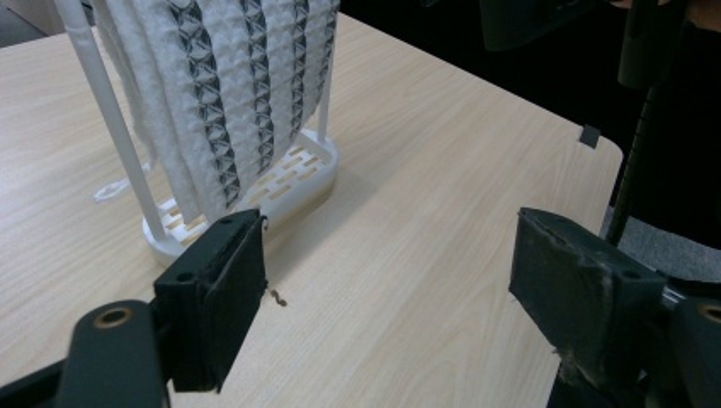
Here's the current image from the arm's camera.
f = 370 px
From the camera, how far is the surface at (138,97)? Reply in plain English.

From where the picture was taken, the surface at (138,97) is about 16.9cm away.

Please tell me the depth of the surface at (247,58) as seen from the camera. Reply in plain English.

The camera sees the surface at (247,58) at a depth of 18.2cm.

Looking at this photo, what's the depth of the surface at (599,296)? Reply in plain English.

Relative to the camera, the surface at (599,296) sits at a depth of 6.6cm.

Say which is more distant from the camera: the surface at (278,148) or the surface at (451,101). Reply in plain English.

Of the surface at (278,148) and the surface at (451,101), the more distant from the viewpoint is the surface at (451,101).

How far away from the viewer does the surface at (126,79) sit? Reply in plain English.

Along the camera's viewing axis, the surface at (126,79) is 16.1cm out.

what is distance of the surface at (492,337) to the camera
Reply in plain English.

Seen from the camera, the surface at (492,337) lies at a depth of 26.0cm.

